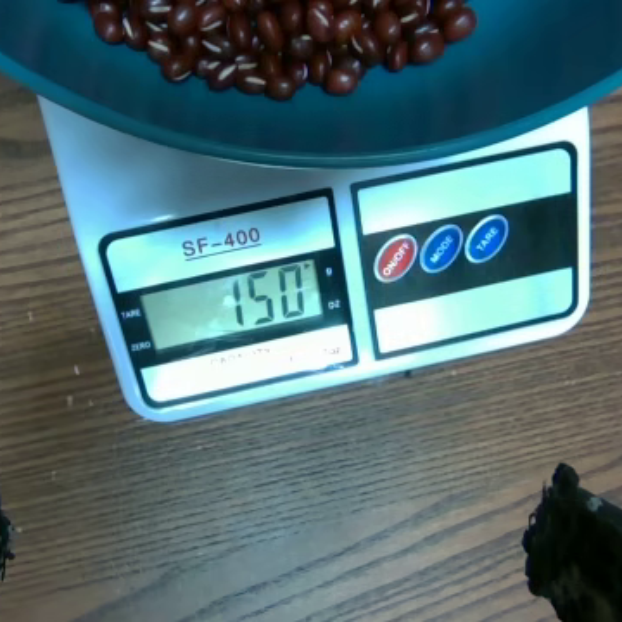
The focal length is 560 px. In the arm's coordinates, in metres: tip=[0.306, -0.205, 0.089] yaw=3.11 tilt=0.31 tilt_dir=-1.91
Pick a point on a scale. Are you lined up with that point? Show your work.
Scale: at (242, 374)
Going straight down, the gripper lands at: (253, 375)
Gap right in the picture ≈ -0.003 m
Gap up in the picture ≈ 0.001 m
Picture right, in the arm's axes = (cos(yaw), sin(yaw)) = (cos(3.11), sin(3.11)) = (-1.000, 0.032)
Picture up, in the arm's axes = (-sin(yaw), cos(yaw)) = (-0.032, -1.000)
Move = gap right × picture right + gap up × picture up = -0.003 × (-1.000, 0.032) + 0.001 × (-0.032, -1.000) = (0.003, -0.001) m
New position = tip + move = (0.306, -0.205) + (0.003, -0.001) = (0.309, -0.206) m
Distance to move = √(0.003² + (-0.001)²) = 0.003 m
Lined up (within 0.02 m)? 0.003 < 0.02, so yes
